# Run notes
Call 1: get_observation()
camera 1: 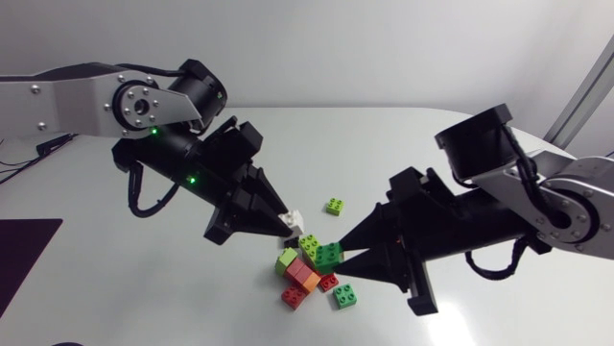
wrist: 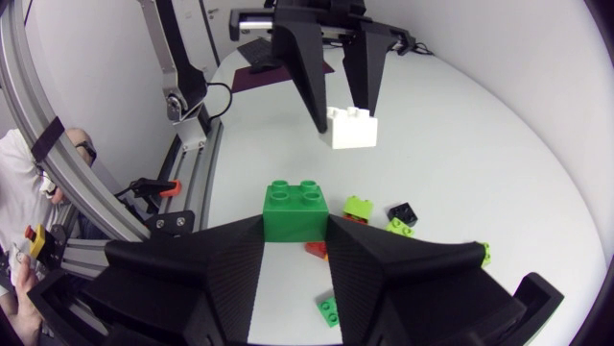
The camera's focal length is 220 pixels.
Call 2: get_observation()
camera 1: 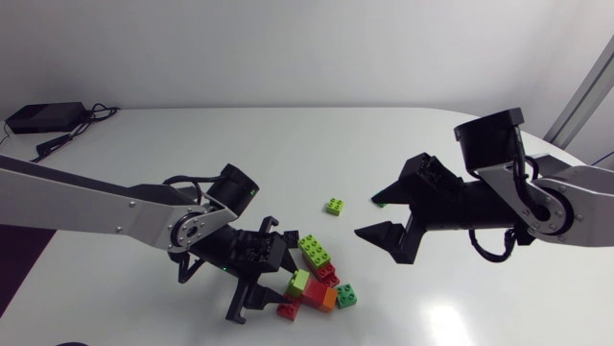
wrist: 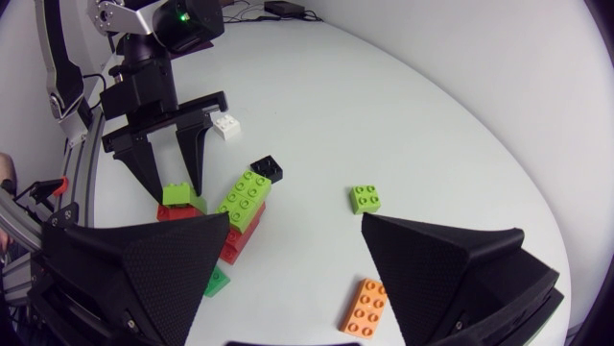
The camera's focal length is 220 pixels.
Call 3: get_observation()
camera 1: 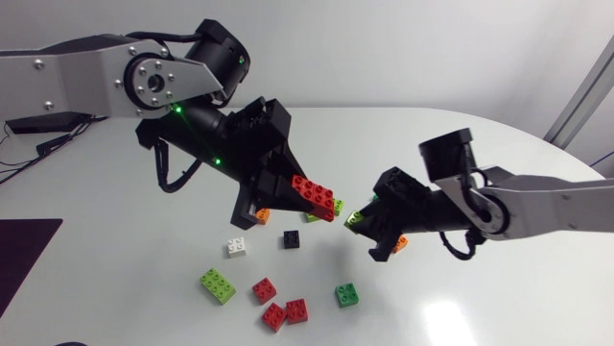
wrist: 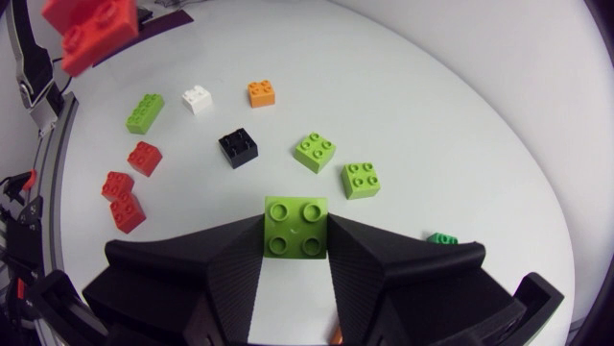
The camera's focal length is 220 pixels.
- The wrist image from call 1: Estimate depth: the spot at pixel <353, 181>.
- 0.342 m
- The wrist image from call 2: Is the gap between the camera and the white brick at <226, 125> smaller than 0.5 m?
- Yes
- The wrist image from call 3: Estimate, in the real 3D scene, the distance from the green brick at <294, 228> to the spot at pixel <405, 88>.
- 0.356 m
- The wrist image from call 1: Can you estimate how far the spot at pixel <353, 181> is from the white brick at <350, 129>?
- 0.224 m
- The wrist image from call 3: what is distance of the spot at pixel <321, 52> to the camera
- 0.394 m
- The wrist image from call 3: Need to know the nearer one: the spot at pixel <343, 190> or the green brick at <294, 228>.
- The green brick at <294, 228>
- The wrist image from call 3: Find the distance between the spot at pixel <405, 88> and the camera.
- 0.351 m
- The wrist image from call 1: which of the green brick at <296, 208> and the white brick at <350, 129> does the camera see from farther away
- The white brick
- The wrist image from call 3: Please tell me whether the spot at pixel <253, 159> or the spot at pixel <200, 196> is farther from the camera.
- The spot at pixel <253, 159>
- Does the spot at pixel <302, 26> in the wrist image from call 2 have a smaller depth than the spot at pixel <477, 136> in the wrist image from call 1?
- No
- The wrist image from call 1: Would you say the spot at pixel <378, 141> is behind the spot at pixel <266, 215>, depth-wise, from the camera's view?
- Yes
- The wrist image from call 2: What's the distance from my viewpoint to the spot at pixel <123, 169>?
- 0.277 m
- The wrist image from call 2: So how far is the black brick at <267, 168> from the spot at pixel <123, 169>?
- 0.251 m
